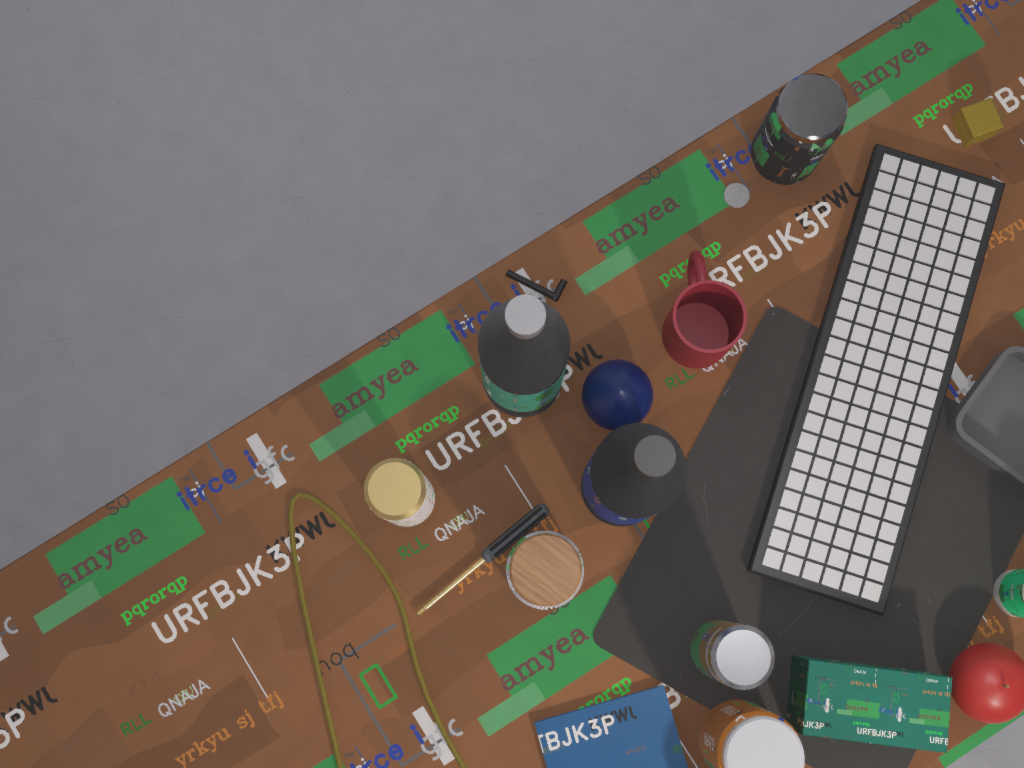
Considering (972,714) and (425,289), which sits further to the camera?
(425,289)

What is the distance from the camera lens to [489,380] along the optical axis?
3.623 feet

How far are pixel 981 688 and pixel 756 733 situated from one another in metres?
0.23

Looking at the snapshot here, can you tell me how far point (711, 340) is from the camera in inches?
49.29

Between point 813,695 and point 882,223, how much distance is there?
453 millimetres

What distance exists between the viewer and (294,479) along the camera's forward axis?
123.6cm

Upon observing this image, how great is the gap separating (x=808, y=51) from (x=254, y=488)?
45.26 inches

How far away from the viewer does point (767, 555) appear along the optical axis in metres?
1.21

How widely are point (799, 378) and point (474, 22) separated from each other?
3.089 ft

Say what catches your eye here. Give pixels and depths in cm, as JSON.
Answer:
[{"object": "jar", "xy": [799, 128], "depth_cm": 115.0}, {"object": "screwdriver", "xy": [495, 549], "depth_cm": 121.3}]

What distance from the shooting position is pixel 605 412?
3.898ft

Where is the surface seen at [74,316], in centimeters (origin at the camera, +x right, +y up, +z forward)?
(-63.1, 9.7, 188.3)

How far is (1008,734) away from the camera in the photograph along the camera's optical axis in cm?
179.5

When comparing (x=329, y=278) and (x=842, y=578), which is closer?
(x=842, y=578)

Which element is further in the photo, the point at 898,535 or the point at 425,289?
the point at 425,289

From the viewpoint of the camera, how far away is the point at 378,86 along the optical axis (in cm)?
193.5

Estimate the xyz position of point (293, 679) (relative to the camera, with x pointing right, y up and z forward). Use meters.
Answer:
(-0.202, -0.274, 1.209)

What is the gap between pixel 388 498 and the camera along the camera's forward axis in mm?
1100
